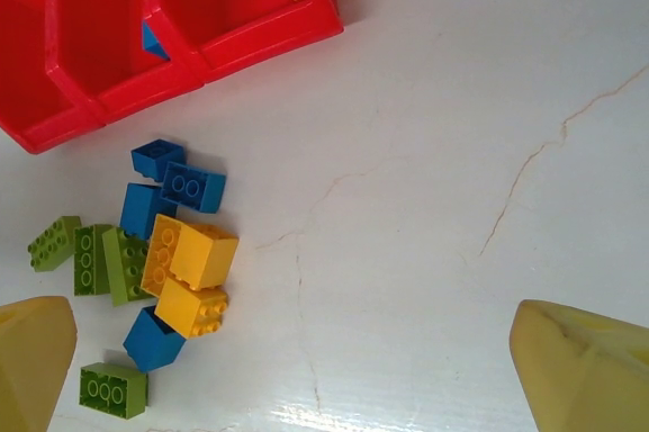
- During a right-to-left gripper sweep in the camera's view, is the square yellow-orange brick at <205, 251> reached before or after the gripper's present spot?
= after
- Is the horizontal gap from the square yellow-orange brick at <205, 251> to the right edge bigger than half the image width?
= yes
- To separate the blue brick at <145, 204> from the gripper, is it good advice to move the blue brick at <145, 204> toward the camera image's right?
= no
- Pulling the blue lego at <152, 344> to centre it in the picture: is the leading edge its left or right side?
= right
